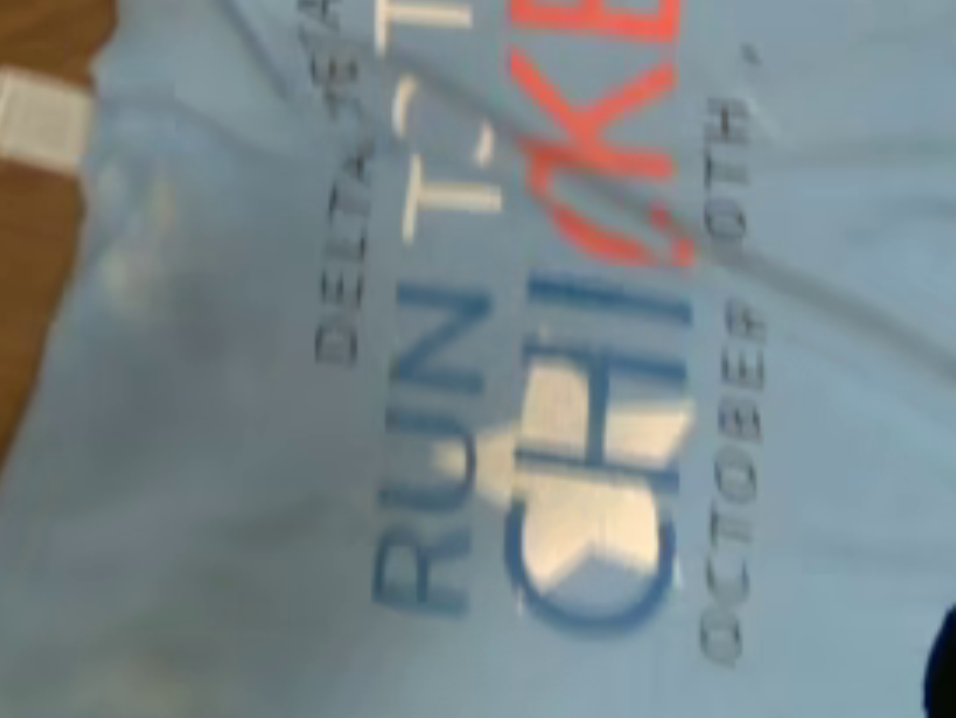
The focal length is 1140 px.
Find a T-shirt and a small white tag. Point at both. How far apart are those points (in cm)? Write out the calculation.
T-shirt: at (800, 176), depth ≈ 38.1 cm
Small white tag: at (36, 120), depth ≈ 37.6 cm
Gap in the image plane ≈ 25.5 cm
Depth gap = 38.1 - 37.6 = 0.5 cm
Distance = sqrt(gap in the image plane^2 + depth gap^2) = sqrt(25.5^2 + 0.5^2) = 25.5 cm
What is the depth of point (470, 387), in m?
0.378
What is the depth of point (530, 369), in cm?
37.8
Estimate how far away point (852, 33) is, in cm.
38.2
